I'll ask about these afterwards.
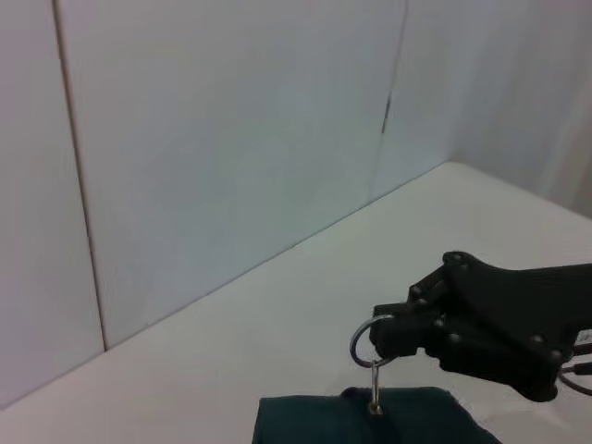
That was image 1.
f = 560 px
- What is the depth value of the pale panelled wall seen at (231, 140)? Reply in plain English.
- 49.5 centimeters or so.
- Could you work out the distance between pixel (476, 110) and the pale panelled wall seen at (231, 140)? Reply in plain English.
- They're about 49.9 centimeters apart.
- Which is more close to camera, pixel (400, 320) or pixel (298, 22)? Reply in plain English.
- It's pixel (400, 320).
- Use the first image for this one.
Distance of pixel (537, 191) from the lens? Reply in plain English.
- About 133.6 centimeters from the camera.
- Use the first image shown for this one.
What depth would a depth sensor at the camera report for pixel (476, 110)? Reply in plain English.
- Roughly 85.5 centimeters from the viewpoint.
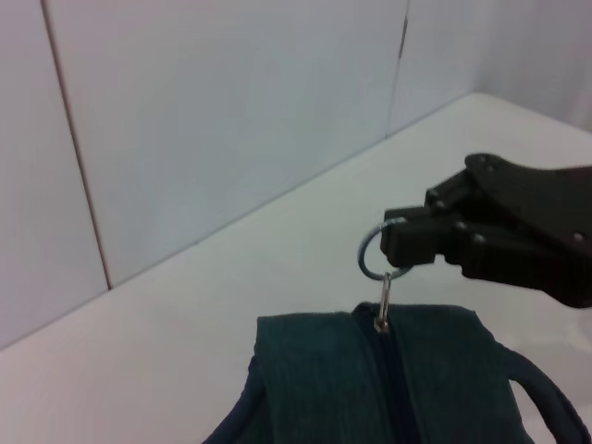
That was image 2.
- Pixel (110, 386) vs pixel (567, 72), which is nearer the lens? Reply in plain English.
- The nearer one is pixel (110, 386).
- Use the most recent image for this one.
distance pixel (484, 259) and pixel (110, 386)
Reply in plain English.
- About 29.6 centimeters, straight-line.
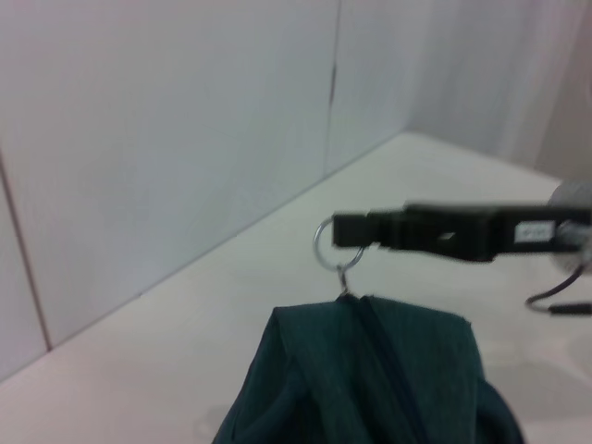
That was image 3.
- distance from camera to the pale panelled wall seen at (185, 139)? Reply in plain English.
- 49.7 centimeters.
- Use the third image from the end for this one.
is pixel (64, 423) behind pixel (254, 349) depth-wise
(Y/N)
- N
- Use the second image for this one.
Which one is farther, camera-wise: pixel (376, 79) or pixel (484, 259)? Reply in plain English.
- Pixel (376, 79) is further.
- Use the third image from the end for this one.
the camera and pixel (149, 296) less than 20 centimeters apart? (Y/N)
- N
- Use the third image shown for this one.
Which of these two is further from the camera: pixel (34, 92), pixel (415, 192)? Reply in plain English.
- Pixel (415, 192) is the more distant one.
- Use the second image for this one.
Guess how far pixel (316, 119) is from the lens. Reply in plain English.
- It's about 57.8 centimeters away.
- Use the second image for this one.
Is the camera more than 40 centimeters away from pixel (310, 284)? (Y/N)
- Y
